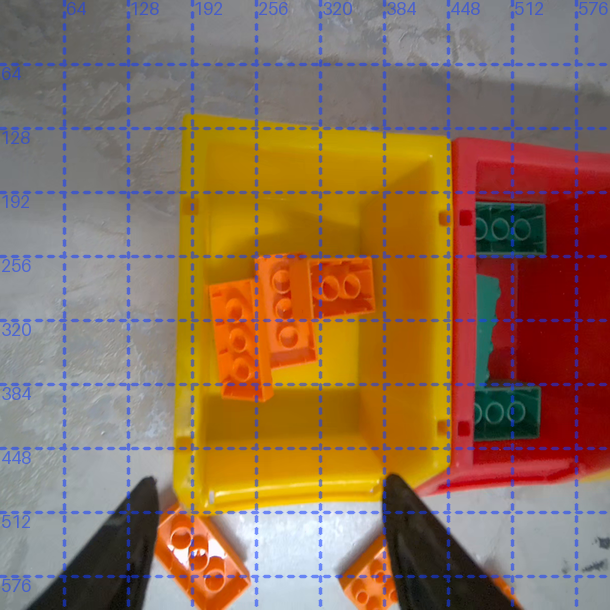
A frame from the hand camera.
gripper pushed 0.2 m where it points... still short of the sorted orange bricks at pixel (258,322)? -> No
